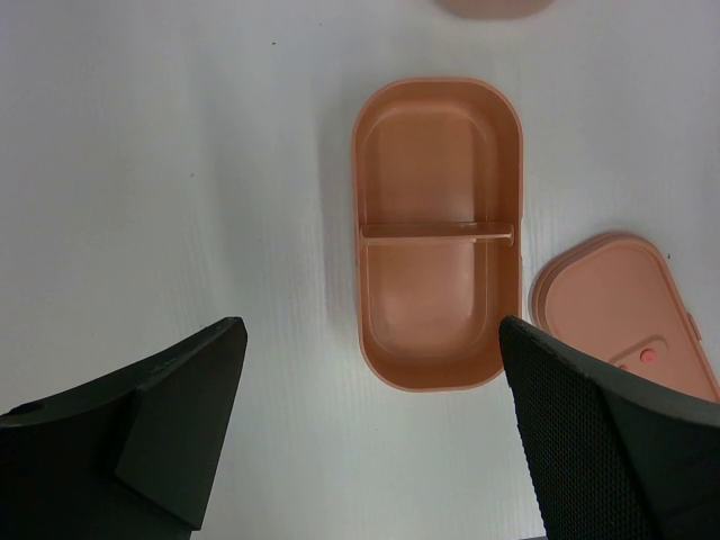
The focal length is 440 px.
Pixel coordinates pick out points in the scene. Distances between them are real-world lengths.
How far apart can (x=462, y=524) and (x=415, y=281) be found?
0.196 metres

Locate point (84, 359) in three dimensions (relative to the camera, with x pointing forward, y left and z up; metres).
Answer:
(0.301, 0.194, -0.061)

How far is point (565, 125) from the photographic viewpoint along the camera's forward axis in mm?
301

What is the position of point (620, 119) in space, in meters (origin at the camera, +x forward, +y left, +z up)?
(0.302, -0.177, 0.105)

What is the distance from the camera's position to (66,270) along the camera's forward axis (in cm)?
29.2

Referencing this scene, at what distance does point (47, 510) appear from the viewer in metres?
0.065

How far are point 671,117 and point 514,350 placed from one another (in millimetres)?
274

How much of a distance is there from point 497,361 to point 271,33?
0.261m

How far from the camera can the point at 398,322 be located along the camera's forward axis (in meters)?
0.308

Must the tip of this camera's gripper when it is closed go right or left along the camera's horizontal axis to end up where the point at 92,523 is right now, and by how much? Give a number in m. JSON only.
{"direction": "left", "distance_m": 0.047}

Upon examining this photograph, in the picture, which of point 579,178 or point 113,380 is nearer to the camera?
point 113,380

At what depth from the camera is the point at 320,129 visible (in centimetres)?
29.1

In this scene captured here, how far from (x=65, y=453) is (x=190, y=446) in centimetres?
4.5

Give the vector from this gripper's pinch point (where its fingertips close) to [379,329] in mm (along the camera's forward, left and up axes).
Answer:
(158, -9, -22)

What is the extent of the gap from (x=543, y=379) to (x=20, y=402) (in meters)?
0.349

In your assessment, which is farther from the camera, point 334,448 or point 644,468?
point 334,448

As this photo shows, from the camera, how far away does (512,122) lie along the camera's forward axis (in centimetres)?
26.2

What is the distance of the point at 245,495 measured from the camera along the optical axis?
0.322 meters

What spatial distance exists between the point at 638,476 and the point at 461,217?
0.792 feet

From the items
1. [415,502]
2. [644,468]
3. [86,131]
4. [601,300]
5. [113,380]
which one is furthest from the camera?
[415,502]

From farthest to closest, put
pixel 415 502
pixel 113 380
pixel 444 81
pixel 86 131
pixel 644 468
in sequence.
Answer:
pixel 415 502
pixel 86 131
pixel 444 81
pixel 113 380
pixel 644 468

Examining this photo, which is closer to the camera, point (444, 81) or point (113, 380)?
point (113, 380)

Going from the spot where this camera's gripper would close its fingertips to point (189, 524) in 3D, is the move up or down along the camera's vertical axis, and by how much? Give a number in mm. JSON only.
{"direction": "down", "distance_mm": 44}

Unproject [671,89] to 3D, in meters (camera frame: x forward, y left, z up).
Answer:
(0.302, -0.212, 0.126)

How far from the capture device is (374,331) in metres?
0.307

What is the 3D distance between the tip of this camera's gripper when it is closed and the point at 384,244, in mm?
155

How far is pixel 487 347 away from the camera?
308mm
